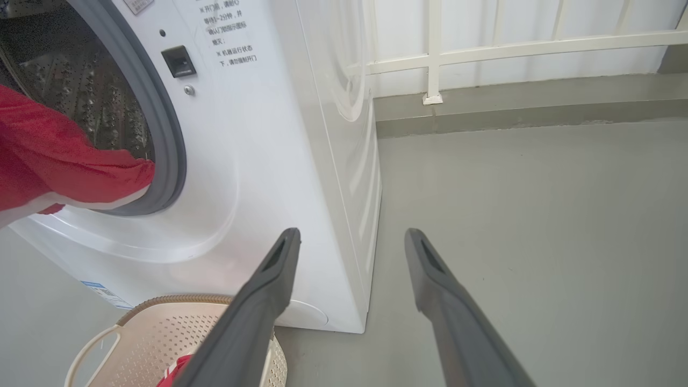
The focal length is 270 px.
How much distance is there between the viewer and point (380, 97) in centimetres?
113.9

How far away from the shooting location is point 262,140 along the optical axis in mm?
226

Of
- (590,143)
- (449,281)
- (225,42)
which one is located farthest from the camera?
(590,143)

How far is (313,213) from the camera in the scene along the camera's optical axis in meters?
0.273

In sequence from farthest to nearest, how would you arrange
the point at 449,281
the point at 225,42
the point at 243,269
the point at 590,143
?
the point at 590,143, the point at 243,269, the point at 225,42, the point at 449,281

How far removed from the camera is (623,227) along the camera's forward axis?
0.542m

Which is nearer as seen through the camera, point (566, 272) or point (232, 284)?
point (232, 284)

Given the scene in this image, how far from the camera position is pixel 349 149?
36.3 centimetres

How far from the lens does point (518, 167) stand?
2.487 feet

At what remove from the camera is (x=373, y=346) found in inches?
18.22

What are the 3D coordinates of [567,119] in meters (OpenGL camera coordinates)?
(0.756, 0.324, -0.870)

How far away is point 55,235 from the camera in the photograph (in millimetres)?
405

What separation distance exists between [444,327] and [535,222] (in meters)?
0.673

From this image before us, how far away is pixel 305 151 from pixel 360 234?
9.24 inches

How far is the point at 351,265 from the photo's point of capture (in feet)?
1.208

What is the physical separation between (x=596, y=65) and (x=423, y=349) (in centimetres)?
124.0

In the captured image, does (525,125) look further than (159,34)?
Yes

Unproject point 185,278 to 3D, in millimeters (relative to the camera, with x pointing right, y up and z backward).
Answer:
(-257, -104, -421)

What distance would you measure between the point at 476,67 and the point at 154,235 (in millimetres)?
1208

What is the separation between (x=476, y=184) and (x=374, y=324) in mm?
499

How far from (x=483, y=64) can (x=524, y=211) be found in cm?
71.8

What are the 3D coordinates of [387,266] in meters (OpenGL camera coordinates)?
(0.096, -0.116, -0.583)
